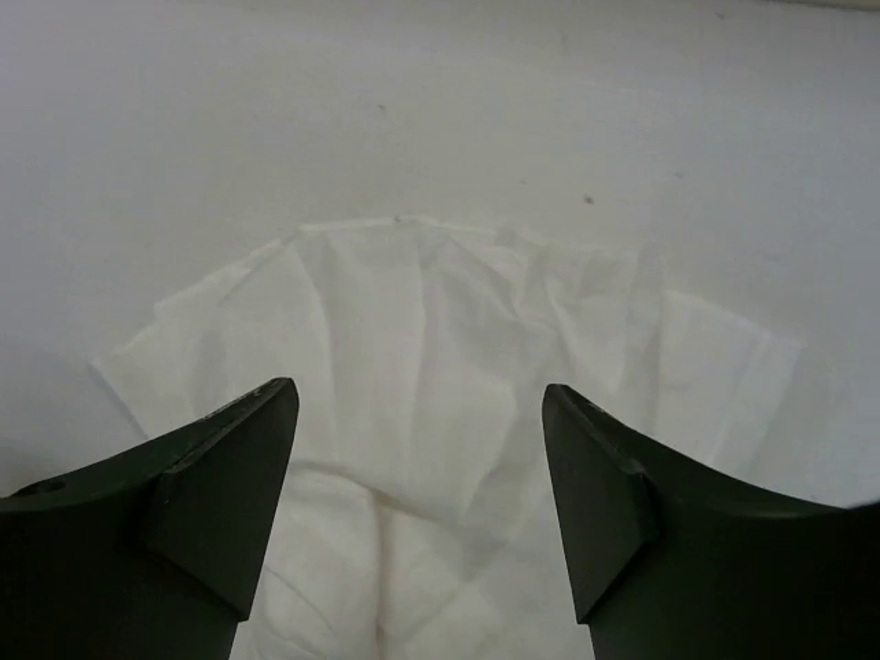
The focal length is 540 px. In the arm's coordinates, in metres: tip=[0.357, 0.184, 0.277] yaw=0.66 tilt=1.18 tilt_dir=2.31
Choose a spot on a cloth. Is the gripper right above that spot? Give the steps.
Cloth: pixel (420, 333)
Going straight down, the gripper lands at: (493, 460)
Offset right in the picture ≈ -0.058 m
Offset up in the picture ≈ 0.100 m
Picture right, in the arm's axes = (cos(yaw), sin(yaw)) = (cos(0.66), sin(0.66)) = (0.790, 0.613)
Picture up, in the arm's axes = (-sin(yaw), cos(yaw)) = (-0.613, 0.790)
Move = offset right * picture right + offset up * picture up = -0.058 * (0.790, 0.613) + 0.100 * (-0.613, 0.790) = (-0.107, 0.043) m
Target = tip + move = (0.357, 0.184) + (-0.107, 0.043) = (0.250, 0.227) m
Length of the move = sqrt((-0.107)^2 + 0.043^2) = 0.115 m
Lined up (within 0.02 m)? 0.115 >= 0.02, so no
